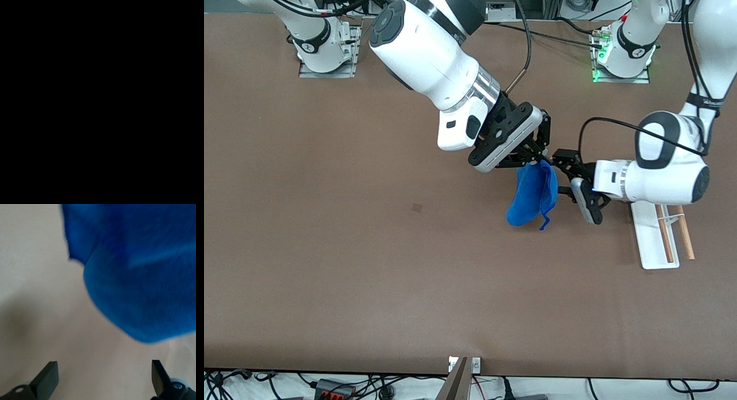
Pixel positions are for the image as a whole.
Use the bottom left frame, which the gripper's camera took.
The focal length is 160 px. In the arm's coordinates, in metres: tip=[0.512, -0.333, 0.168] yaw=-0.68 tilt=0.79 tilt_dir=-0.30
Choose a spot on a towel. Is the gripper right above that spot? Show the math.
Towel: at (163, 269)
Spot straight below the gripper: (45, 351)
Error right in the image ≈ 0.007 m
Error up in the image ≈ 0.083 m
Image right, in the arm's axes = (cos(yaw), sin(yaw)) = (cos(-0.68), sin(-0.68)) = (0.778, -0.629)
Image up, in the arm's axes = (-sin(yaw), cos(yaw)) = (0.629, 0.778)
Move = error right × image right + error up × image up = 0.007 × (0.778, -0.629) + 0.083 × (0.629, 0.778) = (0.058, 0.060) m
Goal = tip + move = (0.512, -0.333) + (0.058, 0.060) = (0.570, -0.273) m
Distance to move = √(0.058² + 0.060²) = 0.083 m
Lined up (within 0.02 m)? 0.083 ≥ 0.02, so no
